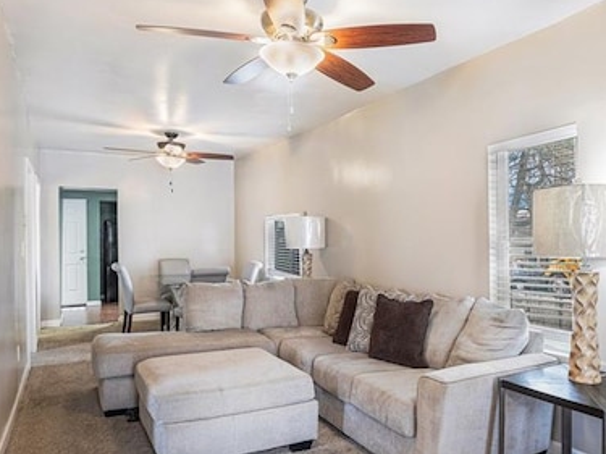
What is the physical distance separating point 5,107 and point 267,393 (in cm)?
246

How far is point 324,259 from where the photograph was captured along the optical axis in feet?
19.0

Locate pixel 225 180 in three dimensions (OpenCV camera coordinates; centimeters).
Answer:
(-126, -78, 881)

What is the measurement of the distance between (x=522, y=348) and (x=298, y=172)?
4.03 meters

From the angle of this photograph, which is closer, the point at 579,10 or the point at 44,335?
the point at 579,10

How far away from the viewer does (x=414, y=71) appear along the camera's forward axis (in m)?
3.87

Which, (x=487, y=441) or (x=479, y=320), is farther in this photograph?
(x=479, y=320)

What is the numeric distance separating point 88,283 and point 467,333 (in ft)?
26.7

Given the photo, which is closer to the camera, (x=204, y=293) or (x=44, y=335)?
(x=204, y=293)

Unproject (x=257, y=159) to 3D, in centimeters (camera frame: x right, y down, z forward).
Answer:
(-64, -99, 772)

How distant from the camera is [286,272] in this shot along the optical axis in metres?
7.07

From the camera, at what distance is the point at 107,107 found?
5248 millimetres

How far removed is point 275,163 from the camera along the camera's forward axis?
710 centimetres

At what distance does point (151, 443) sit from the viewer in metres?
3.25

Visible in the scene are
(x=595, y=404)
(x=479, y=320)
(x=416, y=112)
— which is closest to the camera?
(x=595, y=404)

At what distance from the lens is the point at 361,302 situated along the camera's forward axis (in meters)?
3.98

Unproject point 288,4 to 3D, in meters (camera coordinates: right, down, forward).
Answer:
(-0.05, -0.95, 2.23)

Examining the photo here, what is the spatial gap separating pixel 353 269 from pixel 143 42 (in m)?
2.79

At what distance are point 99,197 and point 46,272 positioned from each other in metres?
2.41

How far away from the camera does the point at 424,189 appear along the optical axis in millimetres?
4092

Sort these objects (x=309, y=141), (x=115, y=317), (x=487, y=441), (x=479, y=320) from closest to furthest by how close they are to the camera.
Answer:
1. (x=487, y=441)
2. (x=479, y=320)
3. (x=309, y=141)
4. (x=115, y=317)

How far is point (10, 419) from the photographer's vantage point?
357cm

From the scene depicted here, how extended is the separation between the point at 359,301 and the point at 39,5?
2804 millimetres
